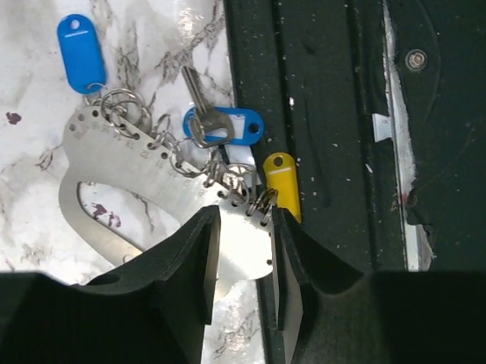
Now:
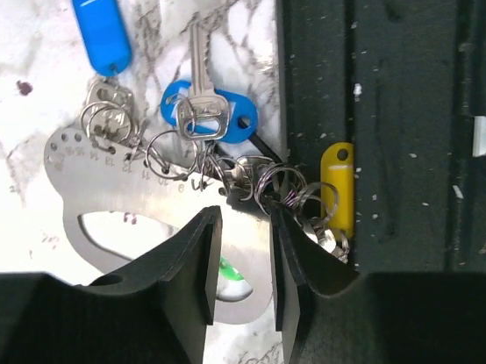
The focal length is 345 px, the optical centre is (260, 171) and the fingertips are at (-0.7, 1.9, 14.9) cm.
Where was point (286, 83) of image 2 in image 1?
[238, 102]
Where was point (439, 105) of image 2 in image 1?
[347, 108]
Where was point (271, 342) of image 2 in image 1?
[245, 313]
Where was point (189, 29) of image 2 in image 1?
[163, 64]
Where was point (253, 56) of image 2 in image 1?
[213, 82]
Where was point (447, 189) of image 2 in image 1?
[361, 166]
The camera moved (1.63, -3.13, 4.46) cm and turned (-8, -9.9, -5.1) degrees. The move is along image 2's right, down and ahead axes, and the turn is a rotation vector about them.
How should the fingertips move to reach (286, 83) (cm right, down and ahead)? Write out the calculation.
Match in image 1: (238, 102)
Lens distortion: small
Corrected for the turn = (238, 102) rotated by (8, 9.9, 5.1) degrees = (307, 50)
Shift in y = 50 - 83 = -33 px
Pixels from centre = 50 - 171 = -121 px
Depth = (focal length · move down - pixels from centre · move ahead) / shift = (345 · (-3.13) - (-121) · 4.46) / (-33) = (-1079.85 - (-539.66)) / (-33) = -540.19 / (-33) = 16.4 cm
Right of the camera = (x - centre x) · depth / focal length = (286 - 260) · 16.4 / 345 = 1.2 cm
Down from the camera = (y - centre y) · depth / focal length = (83 - 171) · 16.4 / 345 = -4.2 cm
Offset = (right, down, depth) - fingertips = (1.2, -4.2, 16.4) - (-0.7, 1.9, 14.9) = (1.9, -6.1, 1.5) cm
If I closed now, would that point be between the fingertips? no
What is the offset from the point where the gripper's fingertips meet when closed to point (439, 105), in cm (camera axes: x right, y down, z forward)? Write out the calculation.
Match in image 1: (347, 108)
Lens distortion: small
Corrected for the turn = (347, 108) rotated by (8, 9.9, 5.1) degrees = (427, 62)
Shift in y = 62 - 105 = -43 px
Pixels from centre = 62 - 171 = -109 px
Depth = (focal length · move down - pixels from centre · move ahead) / shift = (345 · (-3.13) - (-109) · 4.46) / (-43) = (-1079.85 - (-486.14)) / (-43) = -593.71 / (-43) = 13.8 cm
Right of the camera = (x - centre x) · depth / focal length = (439 - 260) · 13.8 / 345 = 7.2 cm
Down from the camera = (y - centre y) · depth / focal length = (105 - 171) · 13.8 / 345 = -2.6 cm
Offset = (right, down, depth) - fingertips = (7.2, -2.6, 13.8) - (-0.7, 1.9, 14.9) = (7.9, -4.5, -1.1) cm
If I closed now, would that point be between the fingertips? no
